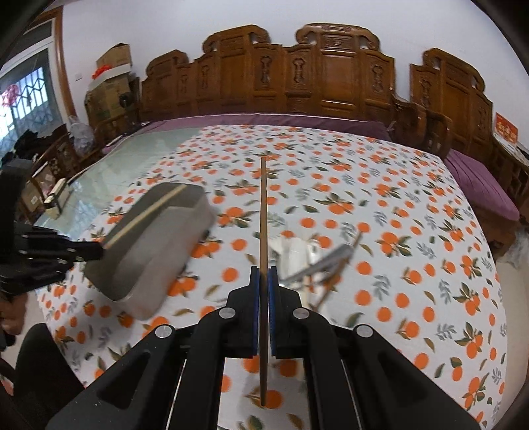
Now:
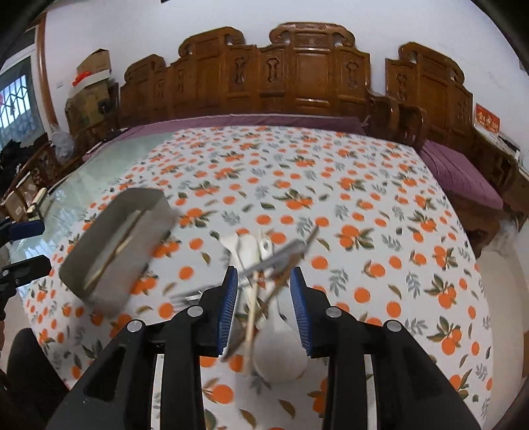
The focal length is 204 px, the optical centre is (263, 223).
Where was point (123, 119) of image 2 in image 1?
[144, 114]
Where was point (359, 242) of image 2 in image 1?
[398, 249]
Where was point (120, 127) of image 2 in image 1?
[141, 121]
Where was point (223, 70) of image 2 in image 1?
[248, 68]
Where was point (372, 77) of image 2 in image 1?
[396, 82]
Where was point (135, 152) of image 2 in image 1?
[162, 147]
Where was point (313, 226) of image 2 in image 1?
[356, 231]
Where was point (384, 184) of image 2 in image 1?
[416, 192]
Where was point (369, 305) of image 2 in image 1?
[408, 310]
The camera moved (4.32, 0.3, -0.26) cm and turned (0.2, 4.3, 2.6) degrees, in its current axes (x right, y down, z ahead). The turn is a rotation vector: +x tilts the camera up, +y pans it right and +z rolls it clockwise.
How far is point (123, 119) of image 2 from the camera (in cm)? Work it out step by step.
Same point in image 1: (144, 114)
Lens distortion: too large to triangulate
Estimated depth ≈ 146.0 cm
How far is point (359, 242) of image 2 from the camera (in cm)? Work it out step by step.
Same point in image 1: (398, 249)
Lens distortion: too large to triangulate
Estimated depth ≈ 26.2 cm
